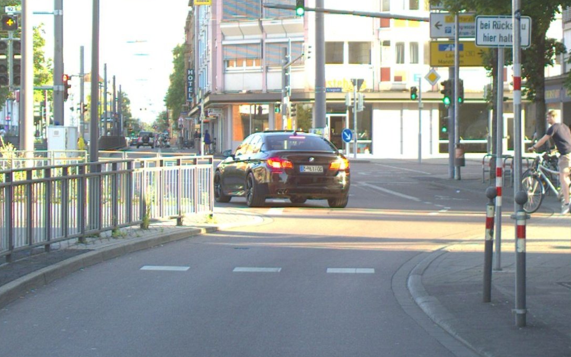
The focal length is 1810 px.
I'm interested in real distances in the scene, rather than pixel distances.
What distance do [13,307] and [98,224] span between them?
6.49 m

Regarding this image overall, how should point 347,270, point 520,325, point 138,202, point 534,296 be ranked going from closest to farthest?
point 520,325 → point 534,296 → point 347,270 → point 138,202

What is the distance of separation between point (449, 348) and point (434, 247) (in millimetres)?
10275

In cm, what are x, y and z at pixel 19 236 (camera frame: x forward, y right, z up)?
(1832, -271, -59)

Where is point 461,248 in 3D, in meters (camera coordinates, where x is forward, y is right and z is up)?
(23.12, 2.23, -0.88)

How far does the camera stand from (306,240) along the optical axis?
24376 mm

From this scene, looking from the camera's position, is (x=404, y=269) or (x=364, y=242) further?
(x=364, y=242)

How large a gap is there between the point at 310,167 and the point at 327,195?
0.90 meters

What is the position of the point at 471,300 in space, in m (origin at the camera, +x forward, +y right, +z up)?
(16.08, 1.64, -1.07)

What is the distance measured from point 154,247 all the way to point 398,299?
19.5ft

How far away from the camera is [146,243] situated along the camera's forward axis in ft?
71.7

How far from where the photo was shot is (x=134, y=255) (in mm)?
21174

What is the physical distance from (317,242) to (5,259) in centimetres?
712

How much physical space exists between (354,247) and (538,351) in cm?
1056

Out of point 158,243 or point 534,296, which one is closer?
point 534,296

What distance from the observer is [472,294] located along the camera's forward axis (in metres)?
16.7

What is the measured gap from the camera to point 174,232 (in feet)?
77.4

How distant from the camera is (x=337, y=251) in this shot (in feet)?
73.6

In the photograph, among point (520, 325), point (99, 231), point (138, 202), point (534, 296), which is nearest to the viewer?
point (520, 325)

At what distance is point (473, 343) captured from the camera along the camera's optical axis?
13339mm

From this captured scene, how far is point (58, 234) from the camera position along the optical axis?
19.8 metres

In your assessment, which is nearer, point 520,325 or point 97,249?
point 520,325

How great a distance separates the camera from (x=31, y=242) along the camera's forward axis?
740 inches
